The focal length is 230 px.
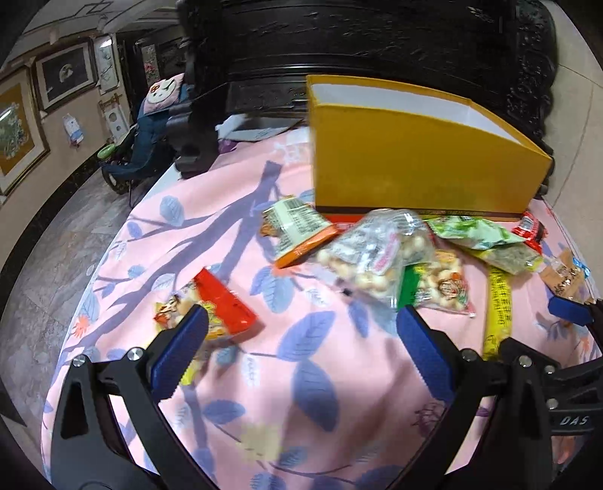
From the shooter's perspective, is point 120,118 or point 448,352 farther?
point 120,118

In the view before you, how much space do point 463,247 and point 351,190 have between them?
128 millimetres

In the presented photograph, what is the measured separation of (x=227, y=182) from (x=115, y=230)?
1.65 meters

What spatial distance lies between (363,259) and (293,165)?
0.650 ft

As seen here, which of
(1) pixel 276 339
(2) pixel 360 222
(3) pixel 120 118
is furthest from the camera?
(3) pixel 120 118

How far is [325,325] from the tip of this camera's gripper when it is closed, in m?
0.05

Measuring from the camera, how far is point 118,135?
7.747 feet

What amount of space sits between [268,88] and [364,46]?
202 millimetres

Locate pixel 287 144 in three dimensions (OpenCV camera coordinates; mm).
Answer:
(-22, -153, 350)

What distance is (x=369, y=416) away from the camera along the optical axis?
0.369 ft

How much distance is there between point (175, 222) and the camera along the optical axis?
0.774 feet

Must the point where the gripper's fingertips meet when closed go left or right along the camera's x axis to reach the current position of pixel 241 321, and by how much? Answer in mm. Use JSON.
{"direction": "left", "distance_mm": 40}

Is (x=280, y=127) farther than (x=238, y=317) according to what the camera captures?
Yes

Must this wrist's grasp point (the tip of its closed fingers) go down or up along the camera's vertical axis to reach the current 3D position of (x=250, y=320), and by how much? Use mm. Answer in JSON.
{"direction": "down", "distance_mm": 20}

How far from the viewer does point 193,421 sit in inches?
4.25

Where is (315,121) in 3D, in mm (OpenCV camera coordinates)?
(11, -91, 163)

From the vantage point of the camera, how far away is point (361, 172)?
0.19 m

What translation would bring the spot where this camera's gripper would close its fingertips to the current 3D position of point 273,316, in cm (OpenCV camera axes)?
(-2.1, 2.4, 3.8)

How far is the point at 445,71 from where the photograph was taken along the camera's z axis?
12.04 inches

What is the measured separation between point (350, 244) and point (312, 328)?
7.0cm

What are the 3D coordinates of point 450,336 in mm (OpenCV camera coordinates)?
(119, 77, 144)

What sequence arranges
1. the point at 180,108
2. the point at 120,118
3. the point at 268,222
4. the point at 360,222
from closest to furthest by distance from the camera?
the point at 360,222 → the point at 268,222 → the point at 180,108 → the point at 120,118

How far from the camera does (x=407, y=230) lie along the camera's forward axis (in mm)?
161

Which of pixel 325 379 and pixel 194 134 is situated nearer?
pixel 325 379

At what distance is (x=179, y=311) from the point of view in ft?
0.47

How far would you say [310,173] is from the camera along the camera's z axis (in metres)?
0.30

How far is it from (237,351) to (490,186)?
30.1 cm
